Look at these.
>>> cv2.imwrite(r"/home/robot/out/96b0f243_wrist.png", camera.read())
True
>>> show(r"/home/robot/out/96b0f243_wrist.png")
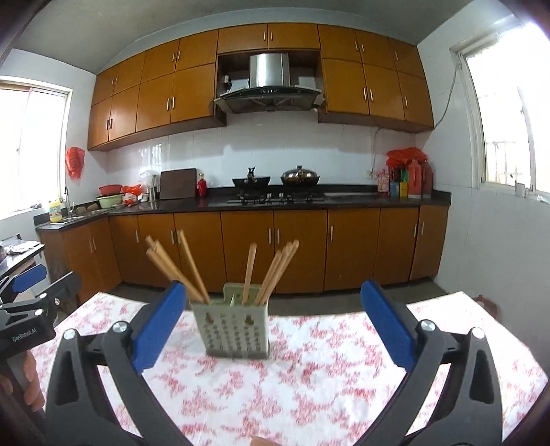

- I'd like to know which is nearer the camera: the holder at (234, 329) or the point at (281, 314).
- The holder at (234, 329).
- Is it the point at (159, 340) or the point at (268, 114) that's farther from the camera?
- The point at (268, 114).
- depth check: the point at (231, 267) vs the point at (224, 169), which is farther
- The point at (224, 169).
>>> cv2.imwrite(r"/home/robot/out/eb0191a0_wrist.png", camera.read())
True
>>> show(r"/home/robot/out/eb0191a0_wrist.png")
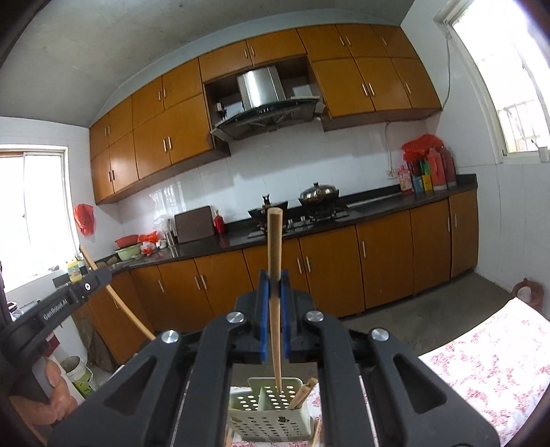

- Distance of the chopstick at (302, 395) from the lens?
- Roughly 0.13 m.
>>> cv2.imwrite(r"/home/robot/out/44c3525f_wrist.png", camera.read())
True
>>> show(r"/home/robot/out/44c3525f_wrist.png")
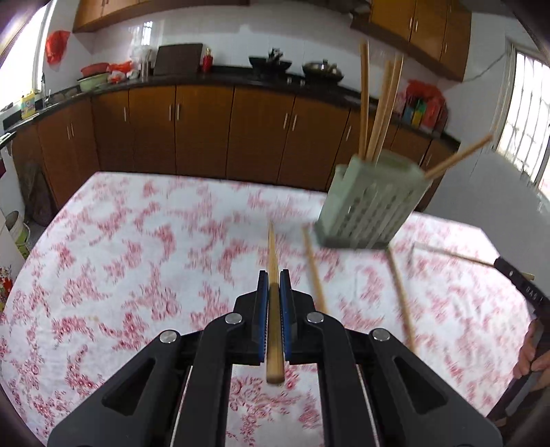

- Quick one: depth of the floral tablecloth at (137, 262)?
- Roughly 0.22 m.
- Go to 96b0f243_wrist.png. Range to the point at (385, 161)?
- Roughly 1.85 m.
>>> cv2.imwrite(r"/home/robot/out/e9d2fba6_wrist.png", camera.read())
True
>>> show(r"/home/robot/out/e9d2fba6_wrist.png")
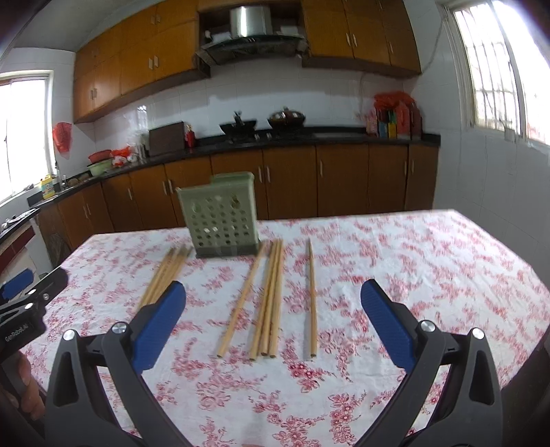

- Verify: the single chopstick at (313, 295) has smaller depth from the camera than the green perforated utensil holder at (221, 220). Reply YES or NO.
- YES.
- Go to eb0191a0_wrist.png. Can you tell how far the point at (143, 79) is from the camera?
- Roughly 1.51 m.
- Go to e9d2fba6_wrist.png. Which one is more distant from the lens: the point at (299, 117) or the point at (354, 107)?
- The point at (354, 107).
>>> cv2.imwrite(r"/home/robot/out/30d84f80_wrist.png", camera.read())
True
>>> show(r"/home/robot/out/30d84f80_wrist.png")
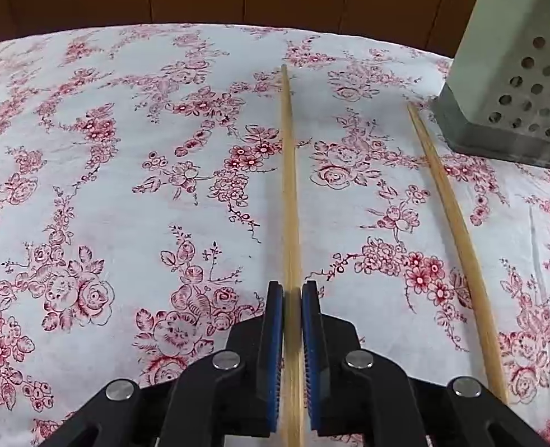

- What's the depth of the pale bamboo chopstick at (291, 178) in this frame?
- Roughly 0.17 m.
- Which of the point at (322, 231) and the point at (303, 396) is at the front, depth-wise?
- The point at (303, 396).
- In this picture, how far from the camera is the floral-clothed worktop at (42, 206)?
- Roughly 0.14 m.
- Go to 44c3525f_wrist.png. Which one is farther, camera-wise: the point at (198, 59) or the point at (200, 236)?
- The point at (198, 59).
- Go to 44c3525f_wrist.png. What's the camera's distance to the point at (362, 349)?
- Roughly 0.07 m.
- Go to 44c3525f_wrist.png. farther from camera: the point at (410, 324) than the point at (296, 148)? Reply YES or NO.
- NO.
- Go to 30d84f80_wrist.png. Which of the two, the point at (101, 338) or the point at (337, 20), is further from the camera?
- The point at (337, 20).
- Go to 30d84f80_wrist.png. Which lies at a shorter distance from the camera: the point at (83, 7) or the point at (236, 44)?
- The point at (236, 44).
